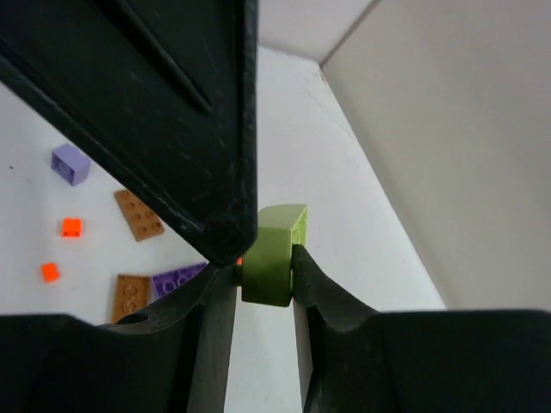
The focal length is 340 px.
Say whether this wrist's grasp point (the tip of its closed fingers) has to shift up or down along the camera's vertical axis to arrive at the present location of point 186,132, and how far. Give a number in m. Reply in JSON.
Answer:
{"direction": "up", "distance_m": 0.036}

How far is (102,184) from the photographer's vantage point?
1.260ft

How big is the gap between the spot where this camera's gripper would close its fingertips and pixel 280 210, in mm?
22

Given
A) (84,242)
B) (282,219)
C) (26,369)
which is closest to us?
(26,369)

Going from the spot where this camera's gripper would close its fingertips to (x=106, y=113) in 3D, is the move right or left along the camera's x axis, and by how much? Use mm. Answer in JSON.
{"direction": "left", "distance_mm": 29}

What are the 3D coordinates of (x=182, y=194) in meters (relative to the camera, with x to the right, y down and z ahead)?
(-0.021, -0.003, 0.076)

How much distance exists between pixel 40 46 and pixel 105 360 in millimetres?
56

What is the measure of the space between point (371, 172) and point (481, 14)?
1.040 ft

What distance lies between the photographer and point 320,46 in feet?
2.569

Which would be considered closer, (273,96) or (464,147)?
(464,147)

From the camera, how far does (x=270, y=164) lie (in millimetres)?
547

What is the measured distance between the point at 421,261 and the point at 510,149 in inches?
9.47

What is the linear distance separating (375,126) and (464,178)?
216 mm

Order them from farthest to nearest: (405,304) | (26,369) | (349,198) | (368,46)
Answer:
(368,46)
(349,198)
(405,304)
(26,369)

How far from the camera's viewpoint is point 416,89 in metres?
0.646

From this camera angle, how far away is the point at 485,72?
1.803 ft

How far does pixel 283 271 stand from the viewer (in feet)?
0.421

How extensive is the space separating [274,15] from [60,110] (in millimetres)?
711

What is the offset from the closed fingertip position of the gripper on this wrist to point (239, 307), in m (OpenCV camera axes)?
(-0.039, 0.097, 0.250)

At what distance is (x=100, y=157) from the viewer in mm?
66

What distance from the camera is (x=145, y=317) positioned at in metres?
0.075

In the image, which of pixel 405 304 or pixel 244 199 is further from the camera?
pixel 405 304

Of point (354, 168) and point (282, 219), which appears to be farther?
point (354, 168)

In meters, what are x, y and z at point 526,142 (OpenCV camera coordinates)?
(0.378, -0.101, 0.510)

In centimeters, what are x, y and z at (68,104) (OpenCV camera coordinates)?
(-3.9, -1.9, 6.2)

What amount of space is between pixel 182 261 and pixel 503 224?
497 mm

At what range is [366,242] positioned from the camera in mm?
576
